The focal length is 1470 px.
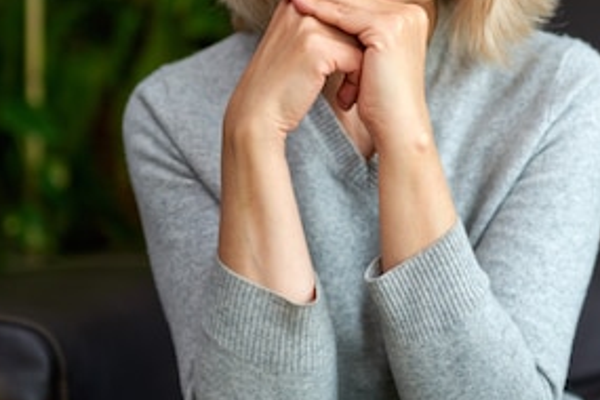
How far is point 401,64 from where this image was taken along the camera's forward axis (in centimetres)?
132

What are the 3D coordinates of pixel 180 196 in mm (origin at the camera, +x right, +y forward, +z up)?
(-120, 1486, 3)

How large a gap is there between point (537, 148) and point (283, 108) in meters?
0.26

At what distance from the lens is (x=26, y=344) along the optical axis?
1.50m

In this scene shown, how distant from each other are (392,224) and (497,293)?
13 centimetres

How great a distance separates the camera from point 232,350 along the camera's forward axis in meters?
1.31

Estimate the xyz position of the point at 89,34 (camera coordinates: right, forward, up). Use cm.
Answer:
(-42, 291, 33)

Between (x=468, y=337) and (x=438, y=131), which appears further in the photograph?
(x=438, y=131)

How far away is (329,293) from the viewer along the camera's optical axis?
1442 mm

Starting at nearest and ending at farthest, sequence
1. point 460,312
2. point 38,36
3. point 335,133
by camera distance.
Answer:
point 460,312 → point 335,133 → point 38,36

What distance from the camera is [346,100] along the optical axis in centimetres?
142

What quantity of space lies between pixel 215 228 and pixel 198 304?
0.08 metres

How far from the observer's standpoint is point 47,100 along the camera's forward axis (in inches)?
105

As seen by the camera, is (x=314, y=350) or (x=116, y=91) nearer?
(x=314, y=350)

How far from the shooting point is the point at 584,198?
1402 mm

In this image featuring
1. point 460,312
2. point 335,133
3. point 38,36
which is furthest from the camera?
point 38,36

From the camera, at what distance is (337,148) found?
1.47 metres

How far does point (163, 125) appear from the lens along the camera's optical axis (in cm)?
152

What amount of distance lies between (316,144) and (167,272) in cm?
20

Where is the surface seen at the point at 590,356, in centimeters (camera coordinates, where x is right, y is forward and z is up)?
(36, 180, -19)

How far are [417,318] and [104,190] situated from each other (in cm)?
158

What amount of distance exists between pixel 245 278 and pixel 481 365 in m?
0.22

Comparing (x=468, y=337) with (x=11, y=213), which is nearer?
(x=468, y=337)
